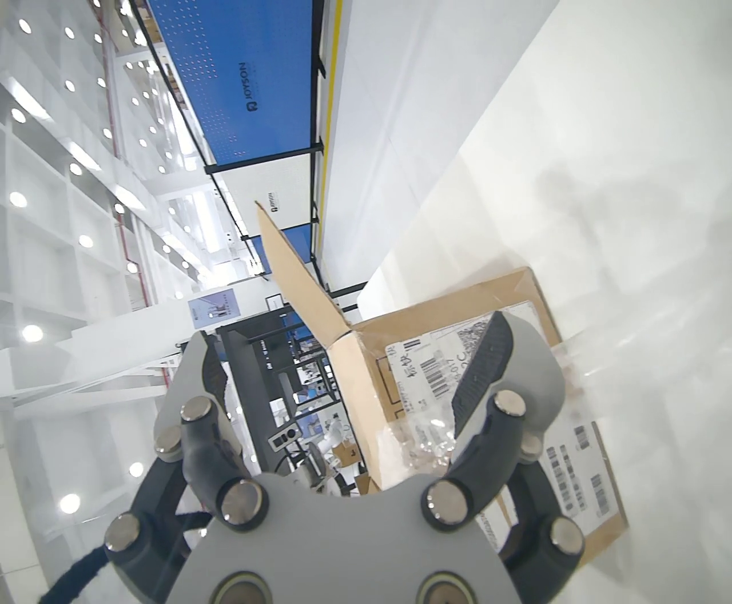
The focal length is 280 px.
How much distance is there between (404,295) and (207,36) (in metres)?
2.257

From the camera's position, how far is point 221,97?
199.9 cm

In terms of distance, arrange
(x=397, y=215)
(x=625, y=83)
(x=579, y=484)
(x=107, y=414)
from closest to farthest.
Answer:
(x=625, y=83) < (x=579, y=484) < (x=397, y=215) < (x=107, y=414)

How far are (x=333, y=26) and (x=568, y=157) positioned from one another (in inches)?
97.94

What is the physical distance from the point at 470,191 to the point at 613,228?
12.8cm

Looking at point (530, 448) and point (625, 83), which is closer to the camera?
point (530, 448)

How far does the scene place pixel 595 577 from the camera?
0.263 meters

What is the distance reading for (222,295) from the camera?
388.9 centimetres

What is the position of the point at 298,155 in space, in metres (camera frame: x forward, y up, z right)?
(2.831, 1.528, -0.649)

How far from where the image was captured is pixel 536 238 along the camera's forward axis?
0.695 ft

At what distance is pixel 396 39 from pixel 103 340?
437.3cm

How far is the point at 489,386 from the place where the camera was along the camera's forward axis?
8.1cm

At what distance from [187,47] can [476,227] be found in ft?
7.789

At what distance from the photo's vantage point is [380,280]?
630mm

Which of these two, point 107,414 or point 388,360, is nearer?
point 388,360

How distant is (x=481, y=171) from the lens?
0.239 m

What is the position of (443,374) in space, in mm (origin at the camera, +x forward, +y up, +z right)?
(191, -51, 58)

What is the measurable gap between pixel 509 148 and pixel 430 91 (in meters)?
1.301

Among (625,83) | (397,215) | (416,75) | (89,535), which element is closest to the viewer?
(625,83)

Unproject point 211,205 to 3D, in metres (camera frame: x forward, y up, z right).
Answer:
(5.532, 1.968, -3.045)

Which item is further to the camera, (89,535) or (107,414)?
(107,414)

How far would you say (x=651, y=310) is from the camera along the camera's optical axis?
0.507 feet

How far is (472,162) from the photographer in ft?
0.805
